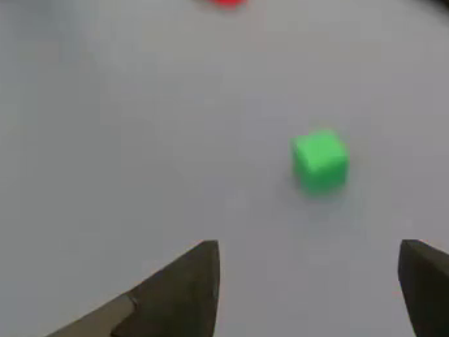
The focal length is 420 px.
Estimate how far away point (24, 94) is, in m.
0.379
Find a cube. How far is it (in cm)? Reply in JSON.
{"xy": [320, 160], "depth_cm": 29.1}
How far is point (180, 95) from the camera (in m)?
0.373
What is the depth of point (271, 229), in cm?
29.3
